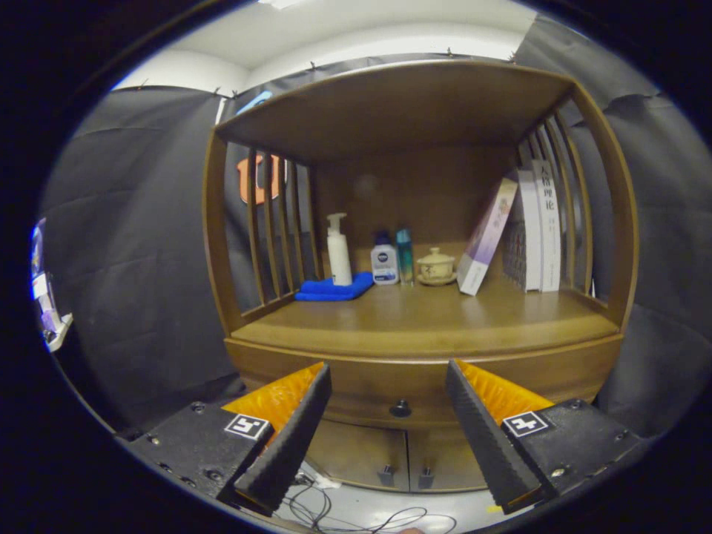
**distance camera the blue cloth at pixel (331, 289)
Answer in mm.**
It's 483 mm away.

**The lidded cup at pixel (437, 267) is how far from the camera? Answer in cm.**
Its depth is about 45.9 cm.

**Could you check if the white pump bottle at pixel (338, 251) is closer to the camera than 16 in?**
nope

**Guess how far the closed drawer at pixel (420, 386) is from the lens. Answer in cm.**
It's roughly 21.1 cm from the lens.

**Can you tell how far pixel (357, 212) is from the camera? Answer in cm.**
That's 59.1 cm.

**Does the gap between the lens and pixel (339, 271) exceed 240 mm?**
yep

